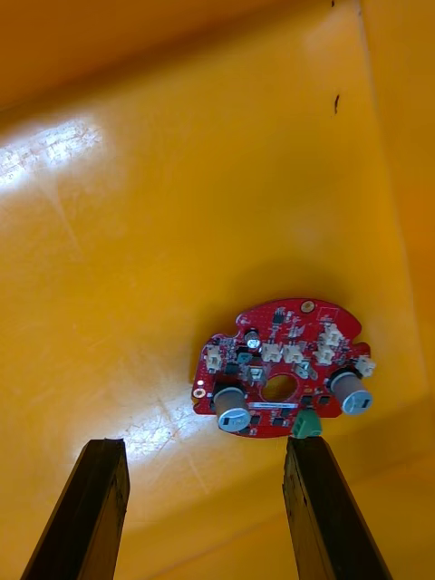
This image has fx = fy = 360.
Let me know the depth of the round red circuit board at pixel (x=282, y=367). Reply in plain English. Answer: Its depth is about 0.180 meters.
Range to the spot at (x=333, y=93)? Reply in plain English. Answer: Somewhere near 0.155 meters.
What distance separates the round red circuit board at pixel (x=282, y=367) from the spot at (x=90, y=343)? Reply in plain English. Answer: Roughly 0.095 meters.
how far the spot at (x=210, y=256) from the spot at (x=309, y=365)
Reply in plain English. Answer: It comes to 0.074 meters.
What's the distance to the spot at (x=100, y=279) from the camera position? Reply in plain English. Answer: 0.162 meters.
